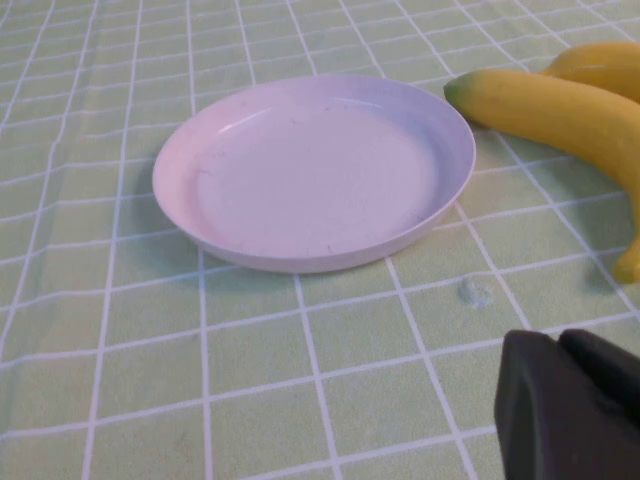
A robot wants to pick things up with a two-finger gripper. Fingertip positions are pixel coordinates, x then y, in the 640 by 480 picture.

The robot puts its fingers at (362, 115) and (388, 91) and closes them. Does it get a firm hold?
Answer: Yes

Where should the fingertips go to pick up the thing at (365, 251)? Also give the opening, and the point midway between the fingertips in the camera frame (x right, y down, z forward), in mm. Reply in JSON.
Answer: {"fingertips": [[414, 201], [473, 230]], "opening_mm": 39, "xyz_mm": [69, -18, 326]}

